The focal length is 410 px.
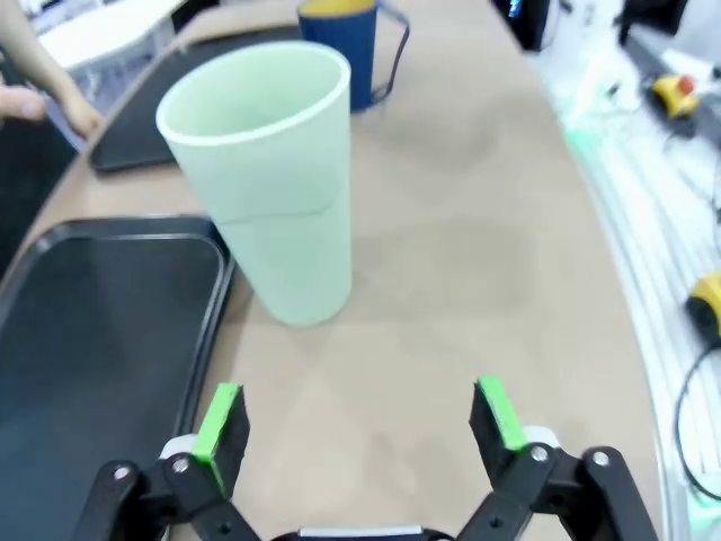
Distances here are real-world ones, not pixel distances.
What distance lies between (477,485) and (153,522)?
179 millimetres

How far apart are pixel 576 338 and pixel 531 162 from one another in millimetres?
183

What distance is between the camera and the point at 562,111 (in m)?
0.646

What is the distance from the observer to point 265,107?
212mm

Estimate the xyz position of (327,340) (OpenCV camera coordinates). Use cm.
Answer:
(-2.1, 4.2, 26.6)

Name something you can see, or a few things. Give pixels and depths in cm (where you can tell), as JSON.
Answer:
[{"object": "mug", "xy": [344, 51]}, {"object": "tumbler", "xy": [265, 202], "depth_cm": 17.0}]

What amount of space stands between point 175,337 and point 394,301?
159mm

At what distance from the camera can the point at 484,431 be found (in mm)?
118

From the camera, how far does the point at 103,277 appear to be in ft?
1.006

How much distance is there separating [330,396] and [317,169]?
140mm

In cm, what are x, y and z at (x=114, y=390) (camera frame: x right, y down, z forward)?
(-17.5, 8.1, 24.7)

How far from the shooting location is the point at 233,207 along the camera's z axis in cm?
17.3

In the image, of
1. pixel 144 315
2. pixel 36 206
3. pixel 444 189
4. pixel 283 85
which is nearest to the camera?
pixel 283 85

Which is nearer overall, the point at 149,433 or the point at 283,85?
the point at 283,85

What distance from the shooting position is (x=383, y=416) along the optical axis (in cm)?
23.4

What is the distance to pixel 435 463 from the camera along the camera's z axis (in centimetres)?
21.5

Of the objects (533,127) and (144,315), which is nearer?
(144,315)

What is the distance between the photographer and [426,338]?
0.861ft
